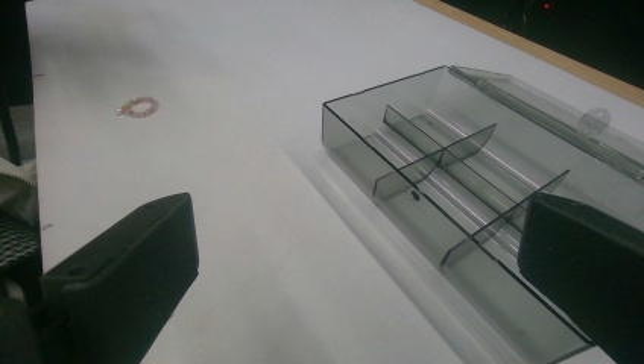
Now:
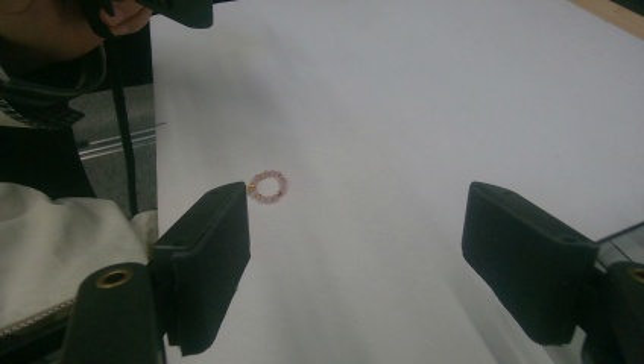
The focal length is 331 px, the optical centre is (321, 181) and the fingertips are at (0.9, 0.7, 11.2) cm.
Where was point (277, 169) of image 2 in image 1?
[150, 95]
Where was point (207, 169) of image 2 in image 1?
[85, 101]
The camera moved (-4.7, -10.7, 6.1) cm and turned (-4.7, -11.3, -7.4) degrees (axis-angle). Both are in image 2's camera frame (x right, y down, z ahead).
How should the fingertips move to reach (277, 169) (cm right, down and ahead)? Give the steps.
In image 1: (150, 95)
Lens distortion: small
Corrected for the turn = (150, 95) rotated by (4.7, 11.3, 7.4) degrees = (236, 56)
Disparity in y = 56 - 169 = -113 px
Pixels from centre = 56 - 181 = -125 px
Depth = (focal length * move down - pixels from centre * move ahead) / disparity = (331 * (-10.7) - (-125) * 6.1) / (-113) = (-3541.7 - (-762.5)) / (-113) = -2779.2 / (-113) = 24.6 cm
Right of the camera = (x - centre x) * depth / focal length = (277 - 321) * 24.6 / 331 = -3.3 cm
Down from the camera = (y - centre y) * depth / focal length = (169 - 181) * 24.6 / 331 = -0.9 cm
From the fingertips = (right, down, depth) - fingertips = (-3.3, -0.9, 24.6) - (0.9, 0.7, 11.2) = (-4.2, -1.6, 13.4) cm
If I closed now, would that point be between the fingertips? no
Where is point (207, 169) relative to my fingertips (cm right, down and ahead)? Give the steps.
In image 1: (85, 101)
Lens distortion: small
Corrected for the turn = (85, 101) rotated by (4.7, 11.3, 7.4) degrees = (180, 58)
Disparity in y = 58 - 169 = -111 px
Pixels from centre = 58 - 181 = -123 px
Depth = (focal length * move down - pixels from centre * move ahead) / disparity = (331 * (-10.7) - (-123) * 6.1) / (-111) = (-3541.7 - (-750.3)) / (-111) = -2791.4 / (-111) = 25.1 cm
Right of the camera = (x - centre x) * depth / focal length = (207 - 321) * 25.1 / 331 = -8.6 cm
Down from the camera = (y - centre y) * depth / focal length = (169 - 181) * 25.1 / 331 = -0.9 cm
From the fingertips = (right, down, depth) - fingertips = (-8.6, -0.9, 25.1) - (0.9, 0.7, 11.2) = (-9.5, -1.6, 13.9) cm
If I closed now, would that point be between the fingertips? no
